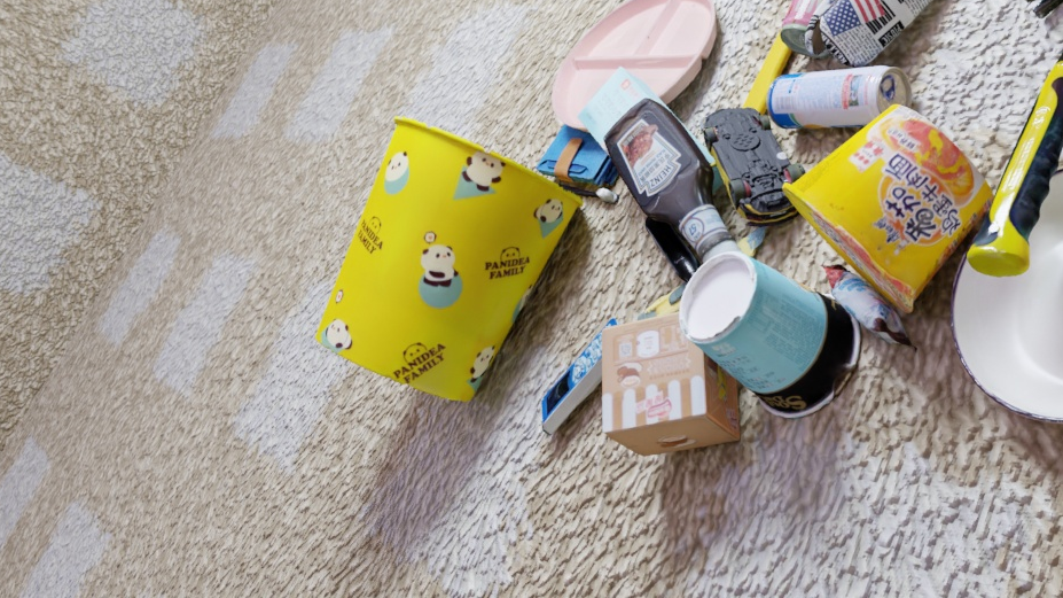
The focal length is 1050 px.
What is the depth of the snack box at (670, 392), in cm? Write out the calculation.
Edge pixels: (670, 314), (670, 452)
Real size ≈ 11.7 cm
Size in the image = 452 - 314 = 138 px
Distance = focal length × real size / size in the image = 1050 × 11.7 / 138 = 89.0 cm
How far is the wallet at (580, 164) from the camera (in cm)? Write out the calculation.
Edge pixels: (549, 146), (615, 181)
Real size ≈ 8.9 cm
Size in the image = √((615 - 549)² + (181 - 146)²) = 75 px
Distance = focal length × real size / size in the image = 1050 × 8.9 / 75 = 124.6 cm
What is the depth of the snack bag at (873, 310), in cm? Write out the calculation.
Edge pixels: (825, 266), (911, 346)
Real size ≈ 9.3 cm
Size in the image = √((911 - 825)² + (346 - 266)²) = 117 px
Distance = focal length × real size / size in the image = 1050 × 9.3 / 117 = 83.5 cm
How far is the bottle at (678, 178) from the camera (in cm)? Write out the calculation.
Edge pixels: (628, 108), (712, 257)
Real size ≈ 16.4 cm
Size in the image = √((712 - 628)² + (257 - 108)²) = 171 px
Distance = focal length × real size / size in the image = 1050 × 16.4 / 171 = 100.7 cm
